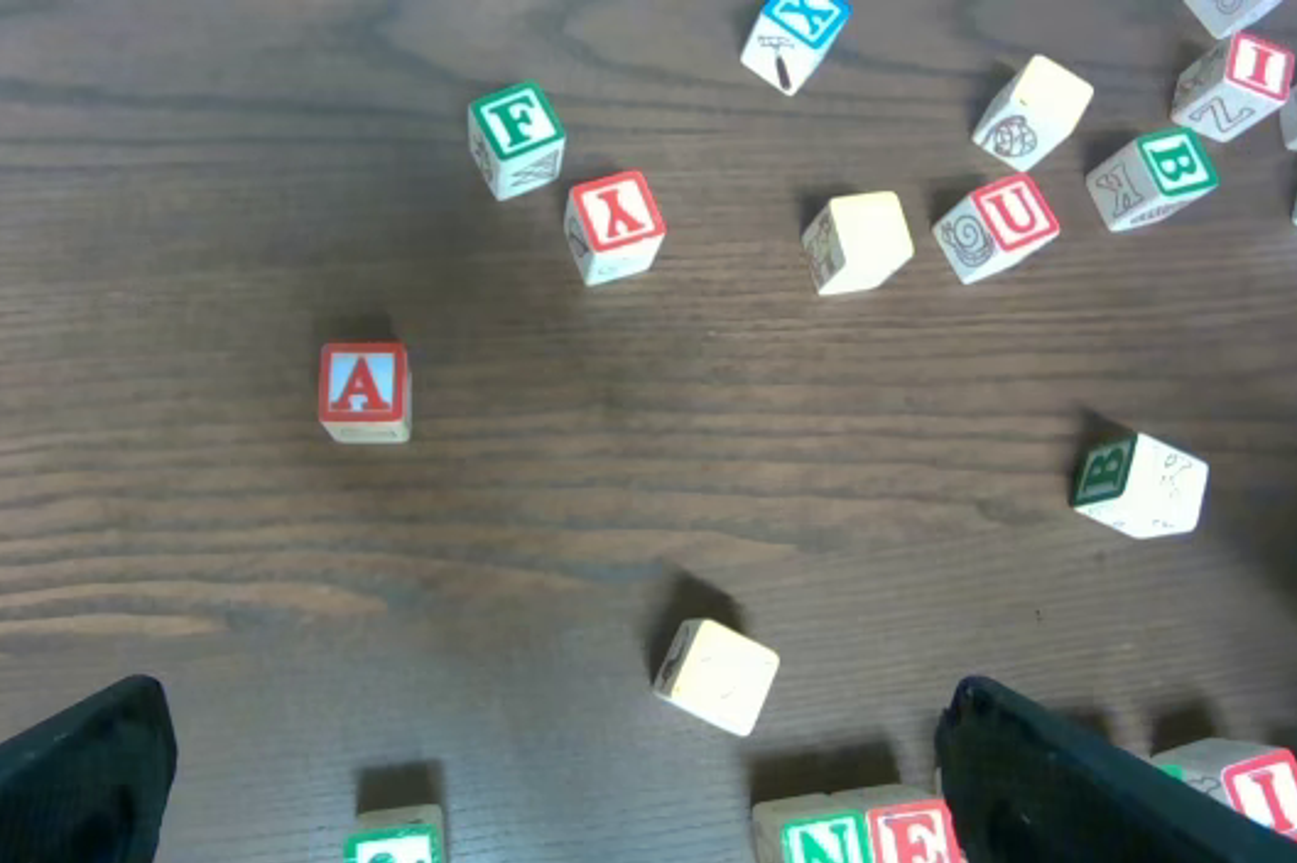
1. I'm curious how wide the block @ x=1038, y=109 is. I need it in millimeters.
To grasp the block @ x=1038, y=109, the gripper must open about 35 mm.
